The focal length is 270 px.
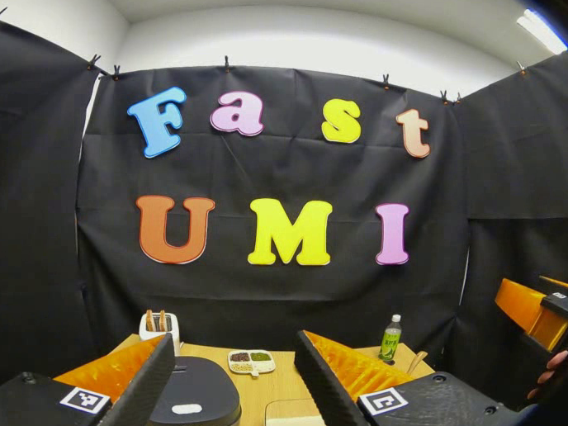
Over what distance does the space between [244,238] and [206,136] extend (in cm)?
48.4

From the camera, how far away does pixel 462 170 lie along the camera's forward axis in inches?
41.05

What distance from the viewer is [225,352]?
75.7cm

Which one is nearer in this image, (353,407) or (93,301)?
(353,407)

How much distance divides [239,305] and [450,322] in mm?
959

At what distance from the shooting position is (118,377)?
0.238 feet

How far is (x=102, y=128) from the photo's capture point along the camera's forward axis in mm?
895

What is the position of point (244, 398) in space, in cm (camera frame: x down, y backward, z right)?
(53.4, -50.9, -7.8)

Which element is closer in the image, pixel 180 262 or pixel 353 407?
pixel 353 407

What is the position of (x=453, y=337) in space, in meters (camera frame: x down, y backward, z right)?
(0.618, -0.899, 0.812)

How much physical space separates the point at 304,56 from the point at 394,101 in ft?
1.806

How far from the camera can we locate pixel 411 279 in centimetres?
101.8

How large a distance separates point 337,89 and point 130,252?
1207 millimetres

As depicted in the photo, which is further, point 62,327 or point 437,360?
point 437,360

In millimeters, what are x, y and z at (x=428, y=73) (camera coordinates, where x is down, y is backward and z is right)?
(-942, -1202, 911)

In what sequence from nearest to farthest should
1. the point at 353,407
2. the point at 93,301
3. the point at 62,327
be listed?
the point at 353,407 < the point at 62,327 < the point at 93,301

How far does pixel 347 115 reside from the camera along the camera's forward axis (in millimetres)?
1074

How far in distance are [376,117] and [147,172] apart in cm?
104.5

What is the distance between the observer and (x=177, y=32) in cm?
116.4

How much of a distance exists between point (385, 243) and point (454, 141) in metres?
0.693

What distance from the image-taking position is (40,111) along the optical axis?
1.881 ft

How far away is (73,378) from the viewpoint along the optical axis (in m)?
0.058

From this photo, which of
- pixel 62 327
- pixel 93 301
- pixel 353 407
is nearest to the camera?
pixel 353 407
